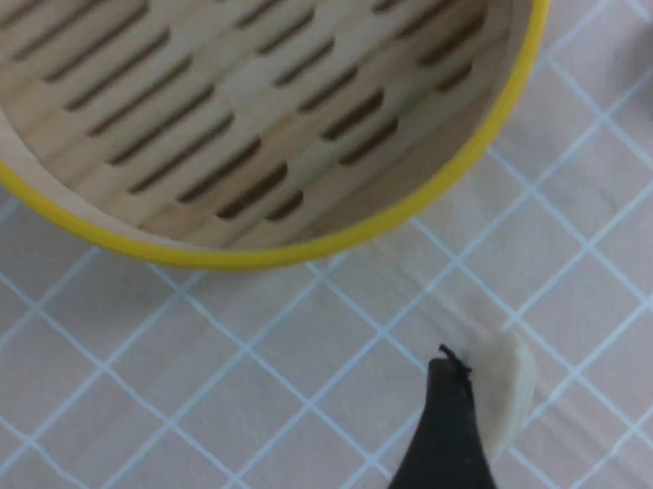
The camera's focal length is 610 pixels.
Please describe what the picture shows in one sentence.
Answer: A slatted, yellow-rimmed steamer basket rests on a grey surface patterned with white grid lines, with a small pale object and a dark gripper finger towards the lower right.
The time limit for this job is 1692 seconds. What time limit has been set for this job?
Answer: 1692 seconds.
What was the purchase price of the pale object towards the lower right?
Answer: Cannot be determined from the photo.
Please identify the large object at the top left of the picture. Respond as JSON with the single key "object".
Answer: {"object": "steamer basket"}
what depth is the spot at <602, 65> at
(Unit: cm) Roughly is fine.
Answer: 28 centimeters
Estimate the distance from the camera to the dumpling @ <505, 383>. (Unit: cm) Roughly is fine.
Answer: 28 centimeters
